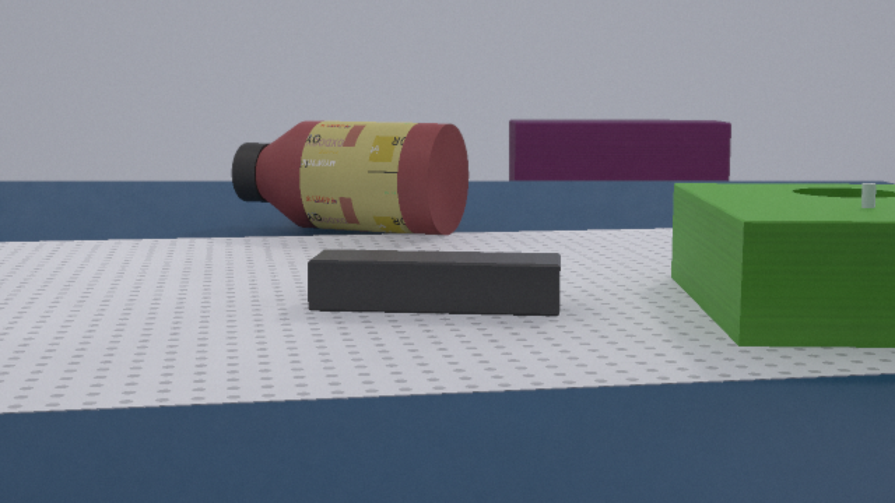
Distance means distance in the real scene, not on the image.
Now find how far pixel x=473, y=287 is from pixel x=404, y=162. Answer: ~18 cm
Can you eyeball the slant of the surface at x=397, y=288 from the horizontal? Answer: ~90 deg
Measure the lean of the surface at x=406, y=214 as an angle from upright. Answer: ~35 deg
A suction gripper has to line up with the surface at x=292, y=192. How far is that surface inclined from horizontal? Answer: ~76 deg
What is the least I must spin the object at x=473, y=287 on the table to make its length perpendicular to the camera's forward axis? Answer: ~5 deg
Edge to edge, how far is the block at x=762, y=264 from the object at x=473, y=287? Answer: ~5 cm
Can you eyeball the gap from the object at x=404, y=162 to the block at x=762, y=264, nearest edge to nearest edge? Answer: ~13 cm
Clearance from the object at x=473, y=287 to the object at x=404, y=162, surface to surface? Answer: ~14 cm
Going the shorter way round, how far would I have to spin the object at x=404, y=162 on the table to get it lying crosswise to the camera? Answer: ~22 deg
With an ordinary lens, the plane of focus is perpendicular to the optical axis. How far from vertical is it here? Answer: ~8 deg
